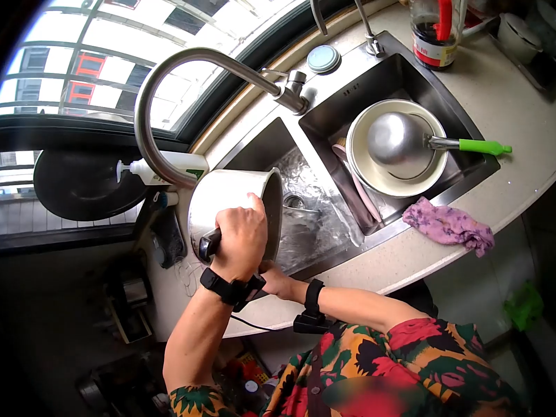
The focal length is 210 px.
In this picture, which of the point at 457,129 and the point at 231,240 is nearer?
the point at 231,240

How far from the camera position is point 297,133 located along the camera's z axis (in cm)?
47.9

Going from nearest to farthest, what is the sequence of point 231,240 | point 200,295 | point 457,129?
point 200,295 → point 231,240 → point 457,129

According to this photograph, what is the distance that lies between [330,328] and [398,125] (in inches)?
15.22

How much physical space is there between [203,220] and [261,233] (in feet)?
0.469

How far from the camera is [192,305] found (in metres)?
0.238

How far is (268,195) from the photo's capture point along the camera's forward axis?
60.9 centimetres

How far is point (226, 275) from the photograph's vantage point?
10.05 inches

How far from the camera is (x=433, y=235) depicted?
313 millimetres

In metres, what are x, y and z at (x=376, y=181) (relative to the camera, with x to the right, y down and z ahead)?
(0.214, -0.061, 0.430)

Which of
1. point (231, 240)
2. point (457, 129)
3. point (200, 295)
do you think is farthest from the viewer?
point (457, 129)

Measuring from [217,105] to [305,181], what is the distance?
1.187 feet

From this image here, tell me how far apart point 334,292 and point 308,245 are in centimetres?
34.8

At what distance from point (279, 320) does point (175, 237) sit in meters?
0.497

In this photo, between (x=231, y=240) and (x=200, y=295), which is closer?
(x=200, y=295)

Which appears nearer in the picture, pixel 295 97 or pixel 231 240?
pixel 231 240

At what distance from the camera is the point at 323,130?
607mm

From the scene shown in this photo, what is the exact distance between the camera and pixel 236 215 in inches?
11.65

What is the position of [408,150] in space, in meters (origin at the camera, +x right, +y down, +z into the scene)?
(0.231, -0.105, 0.321)

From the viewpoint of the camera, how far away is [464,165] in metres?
0.378

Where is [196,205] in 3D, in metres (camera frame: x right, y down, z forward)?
(-0.163, -0.006, 0.403)

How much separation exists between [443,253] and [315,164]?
1.097 ft

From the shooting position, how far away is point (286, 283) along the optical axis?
0.378 meters
